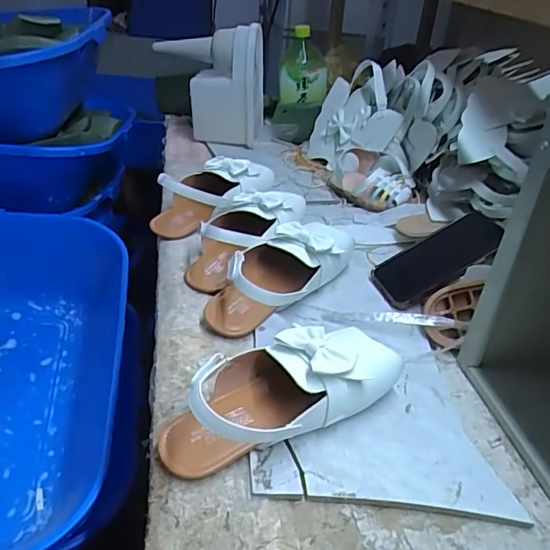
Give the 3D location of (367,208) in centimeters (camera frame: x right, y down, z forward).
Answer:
(13.6, -9.7, 73.3)

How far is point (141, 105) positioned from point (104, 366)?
2.190 ft

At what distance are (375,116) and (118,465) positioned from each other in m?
0.647

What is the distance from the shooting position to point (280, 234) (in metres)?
0.552

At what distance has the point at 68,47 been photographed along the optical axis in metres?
0.809

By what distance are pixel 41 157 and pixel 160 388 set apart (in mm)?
590

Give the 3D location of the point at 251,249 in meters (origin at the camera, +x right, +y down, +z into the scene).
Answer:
(-0.026, -0.028, 0.555)

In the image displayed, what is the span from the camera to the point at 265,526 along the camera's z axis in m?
0.352

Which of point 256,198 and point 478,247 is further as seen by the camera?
point 256,198

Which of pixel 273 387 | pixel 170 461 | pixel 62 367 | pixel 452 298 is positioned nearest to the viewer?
pixel 170 461

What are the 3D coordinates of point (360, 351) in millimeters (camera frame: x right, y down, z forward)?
(71, 63, 418)

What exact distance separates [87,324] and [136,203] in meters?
0.622

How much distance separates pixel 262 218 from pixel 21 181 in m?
0.539

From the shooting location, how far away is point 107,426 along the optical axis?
79.1 centimetres

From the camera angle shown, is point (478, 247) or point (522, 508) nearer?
point (522, 508)

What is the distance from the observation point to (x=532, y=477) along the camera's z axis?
15.82 inches

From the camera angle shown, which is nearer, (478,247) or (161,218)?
(478,247)

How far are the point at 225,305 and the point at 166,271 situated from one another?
99 millimetres

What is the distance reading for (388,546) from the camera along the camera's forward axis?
1.148 ft

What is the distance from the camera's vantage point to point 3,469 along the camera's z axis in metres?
0.736

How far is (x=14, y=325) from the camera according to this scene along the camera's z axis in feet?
3.005

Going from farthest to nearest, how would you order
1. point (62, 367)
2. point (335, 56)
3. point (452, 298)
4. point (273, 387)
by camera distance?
point (335, 56) → point (62, 367) → point (452, 298) → point (273, 387)

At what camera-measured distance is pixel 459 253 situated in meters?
0.554
